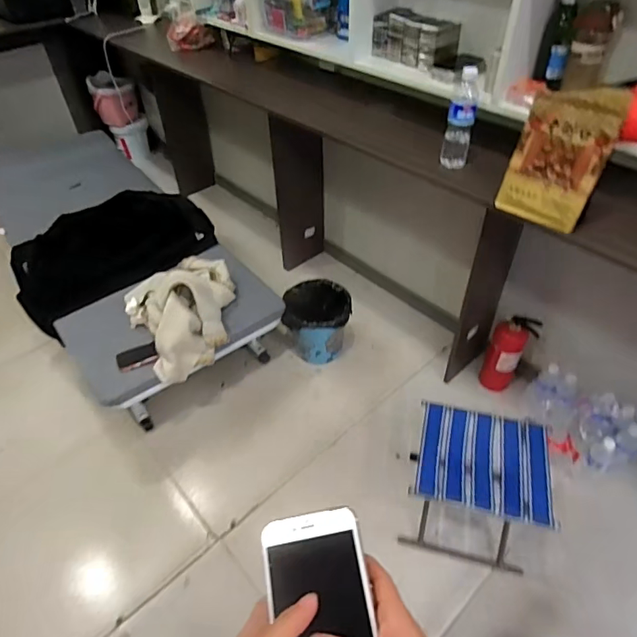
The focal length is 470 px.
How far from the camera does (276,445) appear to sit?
162.1cm

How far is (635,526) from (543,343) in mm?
581

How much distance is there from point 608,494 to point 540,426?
30.6cm

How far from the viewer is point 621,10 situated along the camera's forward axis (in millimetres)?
987

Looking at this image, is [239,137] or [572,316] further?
[239,137]

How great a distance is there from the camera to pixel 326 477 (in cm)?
144.4

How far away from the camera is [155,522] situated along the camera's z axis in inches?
56.91

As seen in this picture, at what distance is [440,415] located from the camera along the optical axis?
129.4 cm

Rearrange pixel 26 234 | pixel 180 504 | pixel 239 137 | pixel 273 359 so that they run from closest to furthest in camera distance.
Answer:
pixel 180 504 < pixel 273 359 < pixel 26 234 < pixel 239 137

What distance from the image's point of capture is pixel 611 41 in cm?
102.3

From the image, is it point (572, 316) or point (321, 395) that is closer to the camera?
point (572, 316)

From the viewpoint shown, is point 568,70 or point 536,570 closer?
point 568,70

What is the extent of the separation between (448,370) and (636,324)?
57.9cm

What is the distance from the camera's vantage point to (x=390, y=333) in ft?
6.122

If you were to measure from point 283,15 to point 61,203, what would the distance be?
1299 mm

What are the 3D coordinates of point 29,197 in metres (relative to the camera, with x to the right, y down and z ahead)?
(-1.278, -0.535, 2.089)

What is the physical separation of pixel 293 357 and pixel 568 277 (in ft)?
3.212

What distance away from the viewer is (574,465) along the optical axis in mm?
1406

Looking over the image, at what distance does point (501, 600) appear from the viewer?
127.6 centimetres

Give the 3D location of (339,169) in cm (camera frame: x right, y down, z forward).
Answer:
(8.7, -60.4, 192.1)

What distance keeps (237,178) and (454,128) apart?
5.526ft

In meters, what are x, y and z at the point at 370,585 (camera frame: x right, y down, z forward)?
(0.039, 0.199, 0.353)

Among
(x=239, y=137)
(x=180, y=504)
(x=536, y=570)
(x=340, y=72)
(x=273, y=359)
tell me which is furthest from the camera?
(x=239, y=137)
